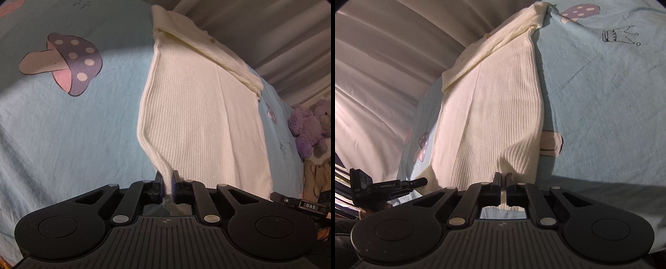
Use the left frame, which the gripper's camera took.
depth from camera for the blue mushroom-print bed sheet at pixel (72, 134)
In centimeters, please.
About 15.0 centimeters from the camera.
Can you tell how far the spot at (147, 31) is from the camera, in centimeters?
29.0 centimeters from the camera.
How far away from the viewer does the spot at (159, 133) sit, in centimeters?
I'd estimate 20.1 centimeters.
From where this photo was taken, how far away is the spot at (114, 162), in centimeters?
Its depth is about 16.4 centimeters.
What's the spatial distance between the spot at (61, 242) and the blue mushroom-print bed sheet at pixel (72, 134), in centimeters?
Somewhere around 13.7 centimeters.
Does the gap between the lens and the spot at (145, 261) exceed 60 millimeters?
No
